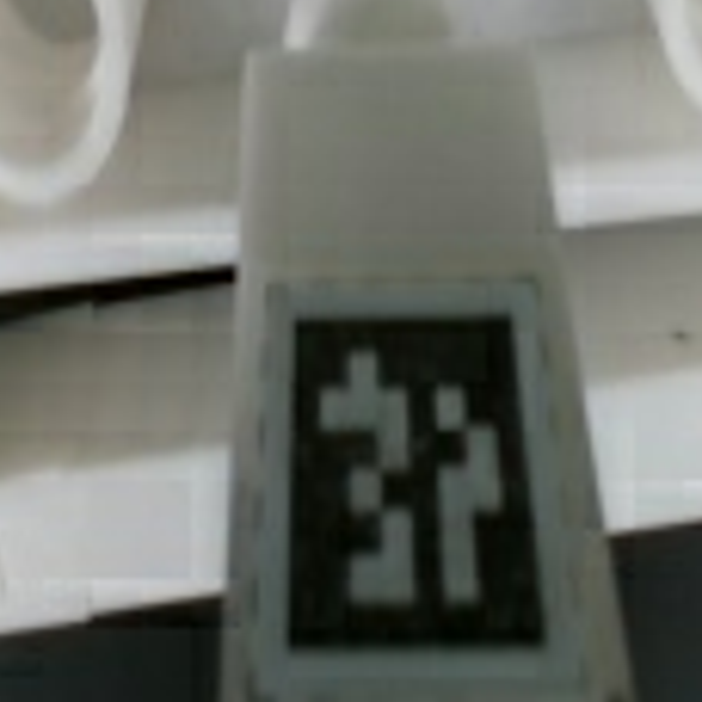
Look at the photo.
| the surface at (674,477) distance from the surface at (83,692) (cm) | 14.1 |
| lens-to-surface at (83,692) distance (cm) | 23.7 |
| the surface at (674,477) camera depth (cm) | 18.1 |
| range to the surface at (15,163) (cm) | 15.9 |
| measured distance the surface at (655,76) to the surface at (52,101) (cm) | 10.6 |
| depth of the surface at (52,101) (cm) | 16.7 |
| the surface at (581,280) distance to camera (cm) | 18.6 |
